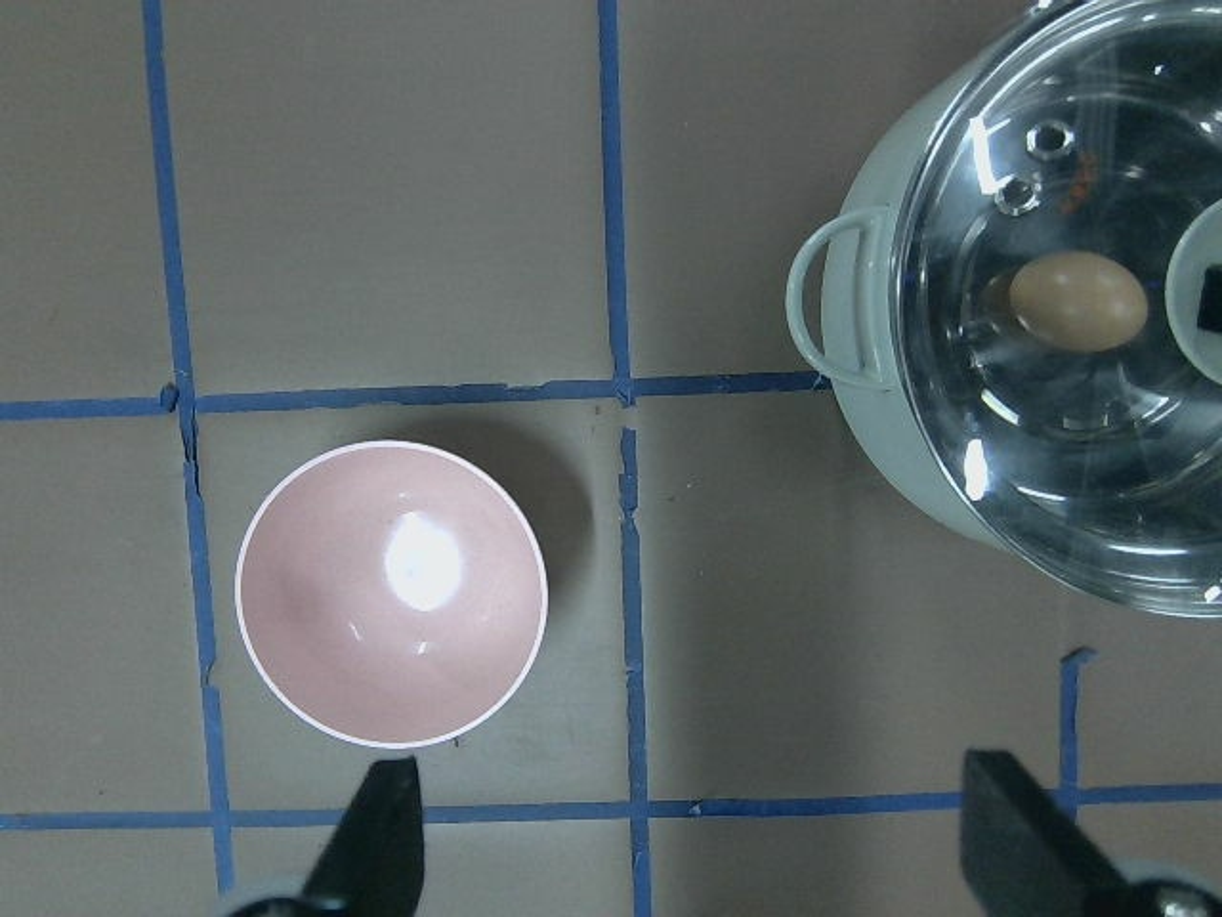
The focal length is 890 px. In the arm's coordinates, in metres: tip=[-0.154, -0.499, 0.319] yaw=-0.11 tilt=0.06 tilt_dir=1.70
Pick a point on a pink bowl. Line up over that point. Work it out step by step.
Pink bowl: at (392, 587)
Where the gripper would land: (653, 536)
Gap right in the image ≈ -0.141 m
Gap up in the image ≈ -0.024 m
Image right, in the arm's axes = (cos(yaw), sin(yaw)) = (cos(-0.11), sin(-0.11)) = (0.994, -0.110)
Image up, in the arm's axes = (-sin(yaw), cos(yaw)) = (0.110, 0.994)
Move = gap right × image right + gap up × image up = -0.141 × (0.994, -0.110) + (-0.024) × (0.110, 0.994) = (-0.143, -0.008) m
Goal = tip + move = (-0.154, -0.499) + (-0.143, -0.008) = (-0.297, -0.507) m
Length of the move = √((-0.143)² + (-0.008)²) = 0.143 m
Lined up to begin with (within 0.02 m)? 0.143 ≥ 0.02, so no
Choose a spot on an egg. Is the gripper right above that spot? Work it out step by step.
Egg: at (1075, 300)
Where the gripper would land: (653, 536)
Gap right in the image ≈ 0.183 m
Gap up in the image ≈ 0.112 m
Image right, in the arm's axes = (cos(yaw), sin(yaw)) = (cos(-0.11), sin(-0.11)) = (0.994, -0.110)
Image up, in the arm's axes = (-sin(yaw), cos(yaw)) = (0.110, 0.994)
Move = gap right × image right + gap up × image up = 0.183 × (0.994, -0.110) + 0.112 × (0.110, 0.994) = (0.194, 0.091) m
Goal = tip + move = (-0.154, -0.499) + (0.194, 0.091) = (0.040, -0.408) m
Length of the move = √(0.194² + 0.091²) = 0.214 m
Lined up (within 0.02 m)? 0.214 ≥ 0.02, so no
